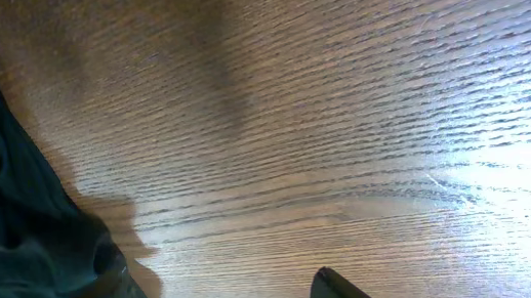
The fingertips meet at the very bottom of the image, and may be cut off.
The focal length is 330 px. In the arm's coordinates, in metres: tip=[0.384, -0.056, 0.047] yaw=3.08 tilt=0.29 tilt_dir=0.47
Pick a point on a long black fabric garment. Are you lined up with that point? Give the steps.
Long black fabric garment: pixel (2, 247)
Where the gripper would land: (255, 176)
Gap right in the image ≈ -0.126 m
Gap up in the image ≈ -0.051 m
Image right, in the arm's axes = (cos(yaw), sin(yaw)) = (cos(3.08), sin(3.08)) = (-0.998, 0.062)
Image up, in the arm's axes = (-sin(yaw), cos(yaw)) = (-0.062, -0.998)
Move = gap right · image right + gap up · image up = -0.126 · (-0.998, 0.062) + (-0.051) · (-0.062, -0.998) = (0.129, 0.043) m
Goal = tip + move = (0.384, -0.056) + (0.129, 0.043) = (0.513, -0.013) m
Length of the move = √(0.129² + 0.043²) = 0.136 m
Lined up (within 0.02 m)? 0.136 ≥ 0.02, so no
